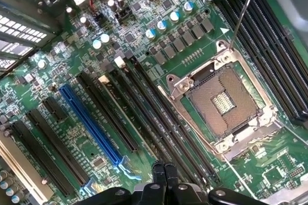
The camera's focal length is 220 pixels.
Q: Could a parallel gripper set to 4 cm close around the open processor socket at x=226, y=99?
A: No.
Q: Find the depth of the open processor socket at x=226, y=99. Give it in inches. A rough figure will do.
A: 8 in.
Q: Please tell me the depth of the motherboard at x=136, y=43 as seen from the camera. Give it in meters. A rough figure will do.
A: 0.20 m.
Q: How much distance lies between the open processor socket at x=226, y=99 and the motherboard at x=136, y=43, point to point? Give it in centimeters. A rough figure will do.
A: 10 cm.
